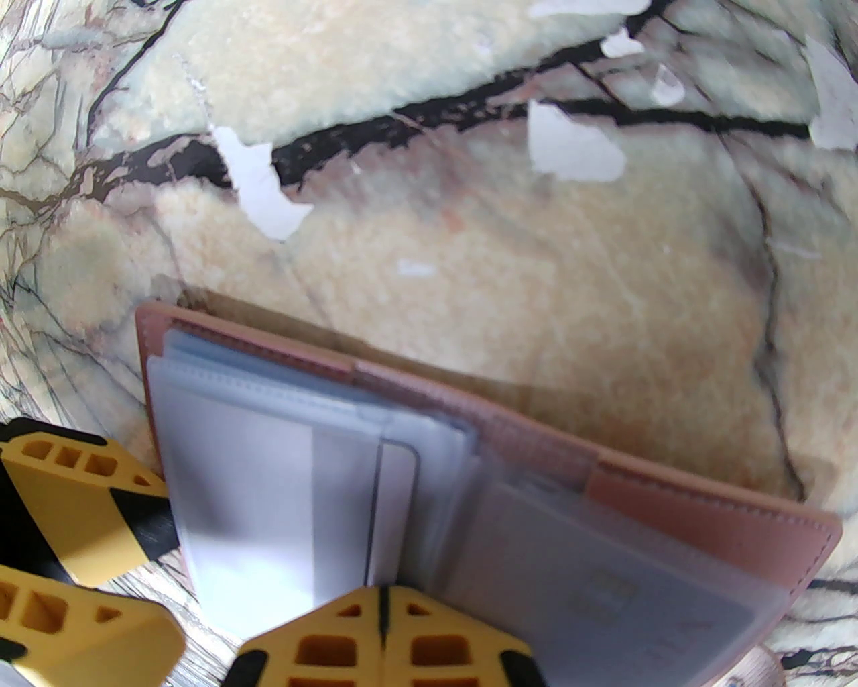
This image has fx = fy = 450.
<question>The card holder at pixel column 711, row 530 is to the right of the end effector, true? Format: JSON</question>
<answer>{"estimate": true}</answer>
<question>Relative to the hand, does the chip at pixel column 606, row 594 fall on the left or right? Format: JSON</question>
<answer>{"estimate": "right"}</answer>
